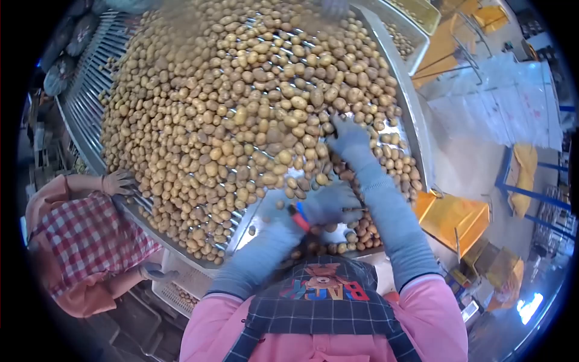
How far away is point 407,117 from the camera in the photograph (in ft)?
1.52

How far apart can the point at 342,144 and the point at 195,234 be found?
1.626 ft

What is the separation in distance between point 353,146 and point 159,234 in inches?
26.55

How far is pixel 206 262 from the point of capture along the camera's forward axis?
51.9 cm

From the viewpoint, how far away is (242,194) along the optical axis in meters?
0.48

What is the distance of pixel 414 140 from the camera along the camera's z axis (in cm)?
48.1

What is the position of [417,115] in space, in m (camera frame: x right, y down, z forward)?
(0.339, -0.171, 0.444)

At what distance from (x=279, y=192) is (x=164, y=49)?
57.7 centimetres

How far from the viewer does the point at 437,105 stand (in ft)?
4.12

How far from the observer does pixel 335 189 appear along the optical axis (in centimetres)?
40.3

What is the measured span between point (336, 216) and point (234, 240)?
346 millimetres

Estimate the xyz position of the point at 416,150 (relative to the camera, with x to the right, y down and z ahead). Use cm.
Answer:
(35.6, -7.5, 49.0)

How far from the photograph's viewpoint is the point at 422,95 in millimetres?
1325

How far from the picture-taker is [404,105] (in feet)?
1.49

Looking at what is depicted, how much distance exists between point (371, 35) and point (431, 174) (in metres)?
0.47

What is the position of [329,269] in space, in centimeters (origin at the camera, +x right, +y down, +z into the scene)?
(5.8, 19.1, 33.6)

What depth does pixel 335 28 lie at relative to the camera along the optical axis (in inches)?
16.34

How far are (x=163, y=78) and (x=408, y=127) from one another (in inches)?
29.61
